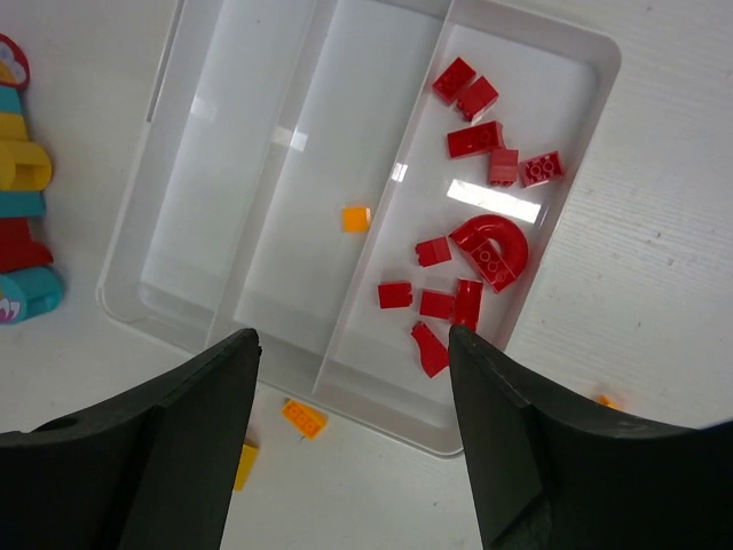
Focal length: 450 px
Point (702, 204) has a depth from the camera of 11.0 in.
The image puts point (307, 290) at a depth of 12.7 in.
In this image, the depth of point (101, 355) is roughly 14.4 in.
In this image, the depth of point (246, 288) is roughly 13.0 in.
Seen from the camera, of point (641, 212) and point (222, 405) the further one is point (641, 212).
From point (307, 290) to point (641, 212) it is 8.9 in.
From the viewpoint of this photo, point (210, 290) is 13.2 in away.
